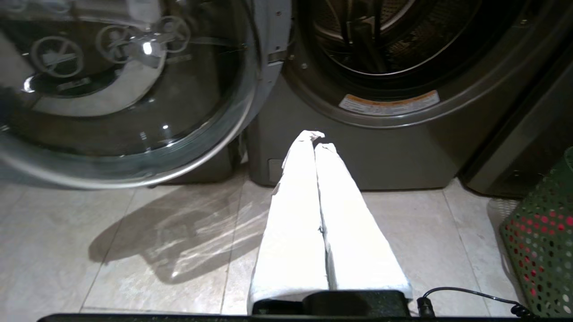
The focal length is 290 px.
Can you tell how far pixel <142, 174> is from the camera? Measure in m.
0.425 m
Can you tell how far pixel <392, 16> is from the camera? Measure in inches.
41.1 in
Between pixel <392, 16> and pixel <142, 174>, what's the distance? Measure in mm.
1016 mm
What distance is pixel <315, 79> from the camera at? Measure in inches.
26.0 in
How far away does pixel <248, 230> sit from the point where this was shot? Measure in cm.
83.5 cm
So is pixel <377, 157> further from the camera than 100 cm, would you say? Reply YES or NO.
NO
